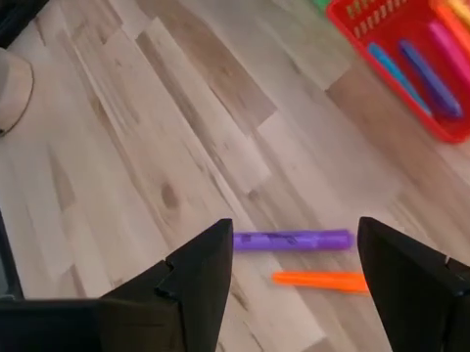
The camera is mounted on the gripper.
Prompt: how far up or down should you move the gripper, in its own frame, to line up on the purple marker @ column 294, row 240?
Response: 9.5cm down

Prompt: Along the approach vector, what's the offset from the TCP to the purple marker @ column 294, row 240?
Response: around 14.5cm

